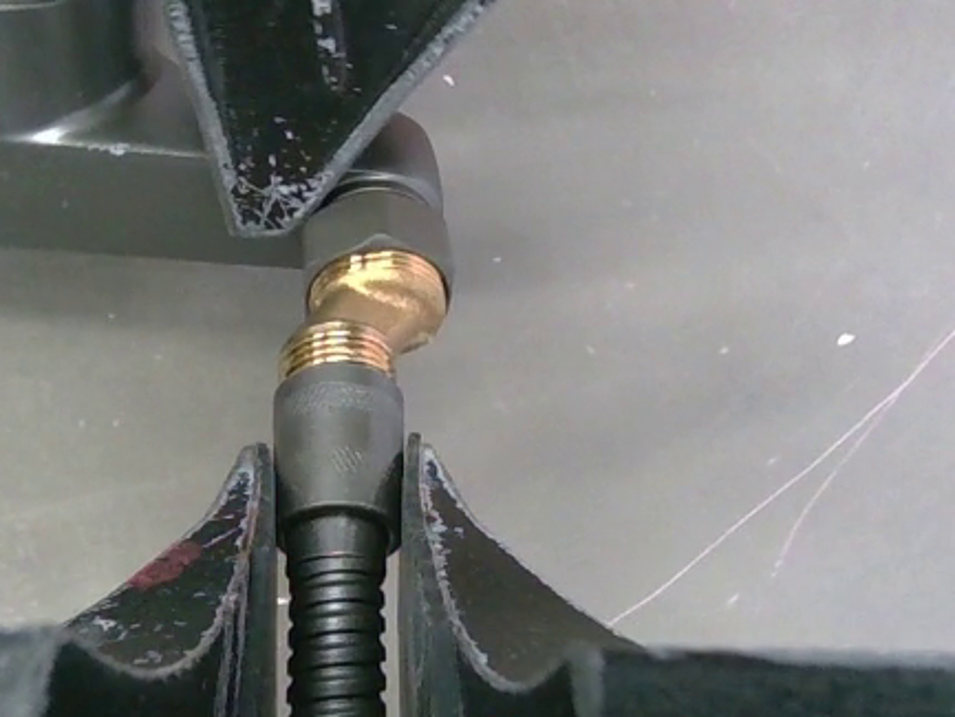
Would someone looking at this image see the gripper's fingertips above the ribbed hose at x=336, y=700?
yes
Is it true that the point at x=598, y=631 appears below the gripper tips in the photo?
yes
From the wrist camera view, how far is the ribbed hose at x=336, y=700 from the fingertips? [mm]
roughly 43mm
